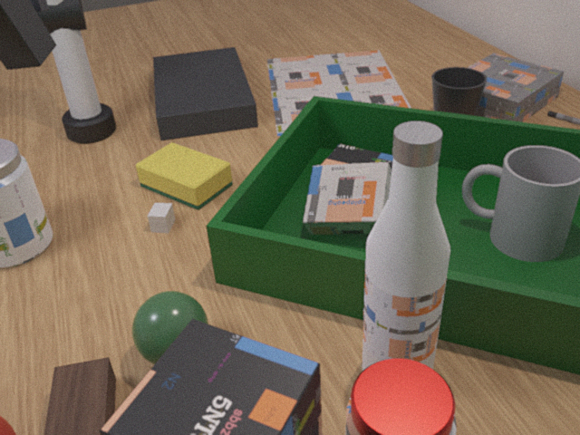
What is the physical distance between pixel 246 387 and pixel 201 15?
3.911 feet

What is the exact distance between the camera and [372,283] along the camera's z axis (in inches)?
17.07

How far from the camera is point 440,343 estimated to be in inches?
20.96

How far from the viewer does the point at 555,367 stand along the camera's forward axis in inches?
19.78

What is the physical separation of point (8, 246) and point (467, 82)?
2.062 feet

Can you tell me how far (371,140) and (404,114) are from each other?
0.200ft

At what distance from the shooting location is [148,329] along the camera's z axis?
488mm

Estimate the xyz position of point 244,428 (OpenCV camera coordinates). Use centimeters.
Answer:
(-1.9, 9.0, 25.1)

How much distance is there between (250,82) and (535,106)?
45.9 cm

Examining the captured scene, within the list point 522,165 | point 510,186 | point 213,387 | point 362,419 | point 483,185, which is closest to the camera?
point 213,387

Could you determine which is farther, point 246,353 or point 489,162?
point 489,162

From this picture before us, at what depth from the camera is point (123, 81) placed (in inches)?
41.24

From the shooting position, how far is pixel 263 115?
912 millimetres

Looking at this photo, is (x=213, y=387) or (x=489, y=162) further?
(x=489, y=162)

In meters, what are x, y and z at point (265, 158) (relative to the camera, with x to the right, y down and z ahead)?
(-0.027, -0.067, 0.662)

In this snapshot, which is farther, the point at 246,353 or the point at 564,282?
the point at 564,282

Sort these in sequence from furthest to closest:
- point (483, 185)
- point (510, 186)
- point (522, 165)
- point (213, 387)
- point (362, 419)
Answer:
1. point (483, 185)
2. point (522, 165)
3. point (510, 186)
4. point (362, 419)
5. point (213, 387)

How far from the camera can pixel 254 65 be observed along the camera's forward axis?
42.28 inches

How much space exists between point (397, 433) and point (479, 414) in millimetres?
187

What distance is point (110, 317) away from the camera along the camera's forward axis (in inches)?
22.80

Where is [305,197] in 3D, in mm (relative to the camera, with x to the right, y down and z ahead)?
(19, -25, 723)

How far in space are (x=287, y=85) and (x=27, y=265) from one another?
526mm

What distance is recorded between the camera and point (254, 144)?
841mm
